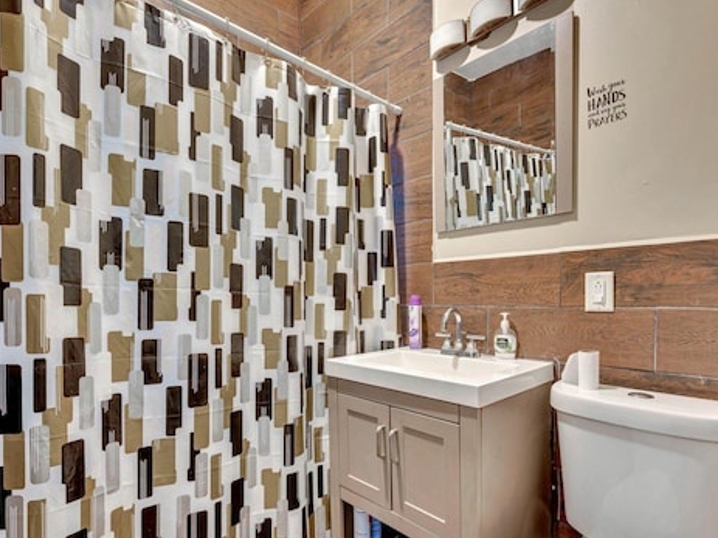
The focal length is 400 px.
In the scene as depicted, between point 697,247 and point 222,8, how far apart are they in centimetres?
213

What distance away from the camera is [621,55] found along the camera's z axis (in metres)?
1.24

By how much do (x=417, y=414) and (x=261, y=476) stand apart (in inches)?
23.7

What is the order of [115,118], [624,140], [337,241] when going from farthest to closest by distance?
[337,241] → [624,140] → [115,118]

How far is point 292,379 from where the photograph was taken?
1.44 metres

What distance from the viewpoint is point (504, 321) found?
1440mm

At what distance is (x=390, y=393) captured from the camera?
128cm

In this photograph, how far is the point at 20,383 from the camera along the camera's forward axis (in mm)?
873

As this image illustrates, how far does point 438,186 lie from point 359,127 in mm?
416

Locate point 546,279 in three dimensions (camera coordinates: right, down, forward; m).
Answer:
(0.61, 0.04, 1.37)

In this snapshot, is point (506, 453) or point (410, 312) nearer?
point (506, 453)

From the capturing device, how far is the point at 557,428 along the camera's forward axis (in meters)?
1.25

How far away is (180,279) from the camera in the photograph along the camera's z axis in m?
1.16

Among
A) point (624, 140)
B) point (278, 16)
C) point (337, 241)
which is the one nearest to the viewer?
point (624, 140)

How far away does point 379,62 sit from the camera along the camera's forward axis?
1931mm

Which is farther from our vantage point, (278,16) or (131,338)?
(278,16)

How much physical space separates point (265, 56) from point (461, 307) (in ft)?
3.84

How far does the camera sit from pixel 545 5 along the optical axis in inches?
54.6

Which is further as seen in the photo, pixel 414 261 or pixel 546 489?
pixel 414 261

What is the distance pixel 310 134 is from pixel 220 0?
100 cm

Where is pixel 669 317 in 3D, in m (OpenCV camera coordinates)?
(0.83, 0.13, 1.14)

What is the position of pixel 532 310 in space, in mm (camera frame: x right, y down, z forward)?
(578, 142, 1401)

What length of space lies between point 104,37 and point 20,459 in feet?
3.52
